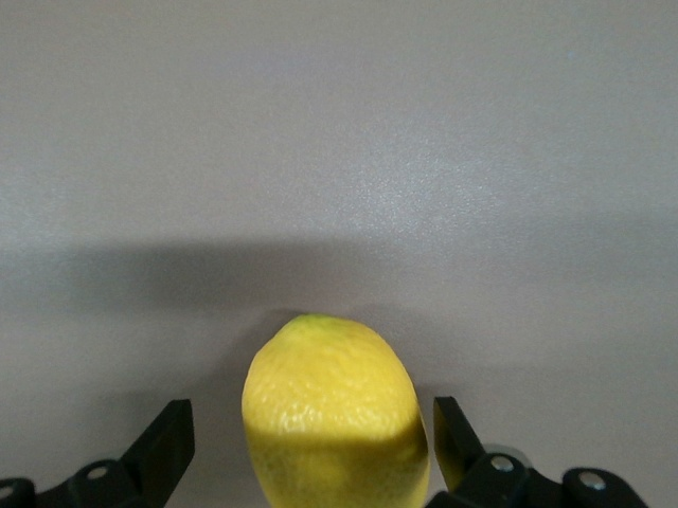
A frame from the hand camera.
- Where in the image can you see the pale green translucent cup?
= Can't see any pale green translucent cup.
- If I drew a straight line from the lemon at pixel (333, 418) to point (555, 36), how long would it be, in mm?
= 175
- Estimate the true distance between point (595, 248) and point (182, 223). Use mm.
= 177
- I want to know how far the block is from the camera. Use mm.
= No block visible.
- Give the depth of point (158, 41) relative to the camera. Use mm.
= 164
